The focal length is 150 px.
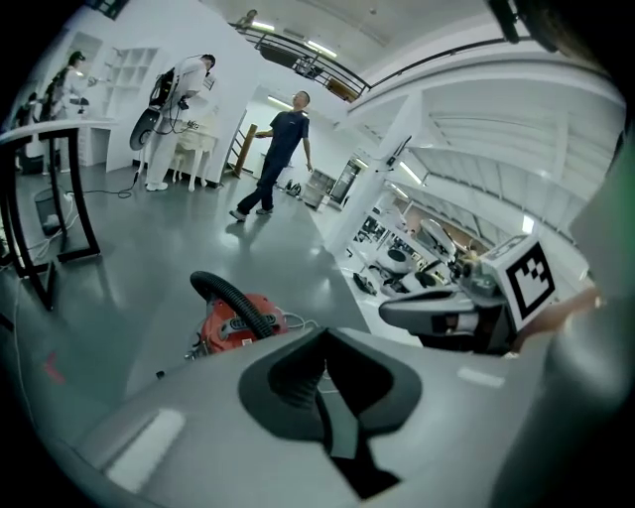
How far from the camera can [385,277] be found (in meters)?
1.206

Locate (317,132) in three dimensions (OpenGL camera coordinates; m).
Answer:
(-0.102, 3.820, -3.991)

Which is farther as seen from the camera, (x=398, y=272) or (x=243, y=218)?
(x=243, y=218)

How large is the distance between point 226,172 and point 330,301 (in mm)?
3424

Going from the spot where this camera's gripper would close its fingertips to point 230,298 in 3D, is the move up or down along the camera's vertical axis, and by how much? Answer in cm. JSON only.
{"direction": "down", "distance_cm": 4.1}

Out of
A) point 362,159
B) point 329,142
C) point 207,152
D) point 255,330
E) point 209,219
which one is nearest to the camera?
point 255,330

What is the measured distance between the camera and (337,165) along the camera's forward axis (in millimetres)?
4787

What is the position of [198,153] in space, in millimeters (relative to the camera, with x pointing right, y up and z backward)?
(-1502, 1226, -1328)

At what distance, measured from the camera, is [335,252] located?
1937 millimetres

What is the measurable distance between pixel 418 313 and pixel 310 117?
551.9cm

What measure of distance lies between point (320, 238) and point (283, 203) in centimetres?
131.8

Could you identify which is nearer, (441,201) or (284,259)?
(441,201)

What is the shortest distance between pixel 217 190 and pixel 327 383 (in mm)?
2745

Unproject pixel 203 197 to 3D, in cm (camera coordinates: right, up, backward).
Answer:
(-151.8, 71.2, -158.4)

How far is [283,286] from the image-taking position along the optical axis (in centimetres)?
110.2

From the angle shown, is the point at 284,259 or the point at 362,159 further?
the point at 362,159

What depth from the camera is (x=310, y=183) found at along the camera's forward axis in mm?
4770

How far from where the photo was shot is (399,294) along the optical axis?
1.007 m

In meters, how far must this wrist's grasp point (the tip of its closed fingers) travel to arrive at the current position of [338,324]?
1.037

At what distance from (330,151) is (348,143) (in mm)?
727

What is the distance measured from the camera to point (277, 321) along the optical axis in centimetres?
34.8

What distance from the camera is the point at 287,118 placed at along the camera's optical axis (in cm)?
133.8

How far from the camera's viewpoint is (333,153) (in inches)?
177.72

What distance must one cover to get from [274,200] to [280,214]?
72.2cm

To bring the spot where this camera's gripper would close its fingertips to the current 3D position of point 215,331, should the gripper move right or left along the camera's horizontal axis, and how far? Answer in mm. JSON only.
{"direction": "left", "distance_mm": 248}

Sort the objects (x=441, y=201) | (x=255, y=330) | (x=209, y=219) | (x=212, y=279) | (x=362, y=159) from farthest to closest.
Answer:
(x=362, y=159), (x=209, y=219), (x=441, y=201), (x=212, y=279), (x=255, y=330)

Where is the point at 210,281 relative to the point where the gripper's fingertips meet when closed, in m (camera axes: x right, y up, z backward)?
(-0.261, -0.012, -0.185)
